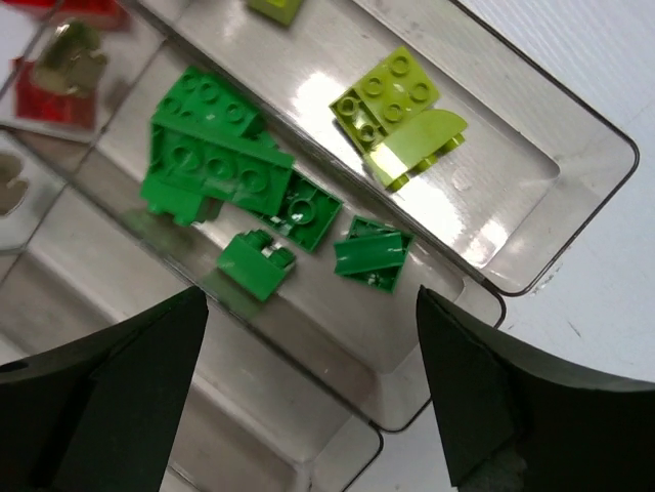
Query: Can you tell how far the surface at <241, 418> is from the camera?
Result: Approx. 24.6 centimetres
Query: What is the direct line distance between the surface at <594, 311> and the surface at <331, 92>?
Result: Approx. 19.0 centimetres
Query: From the camera, how far is the surface at <379, 62>?
Result: Approx. 21.6 centimetres
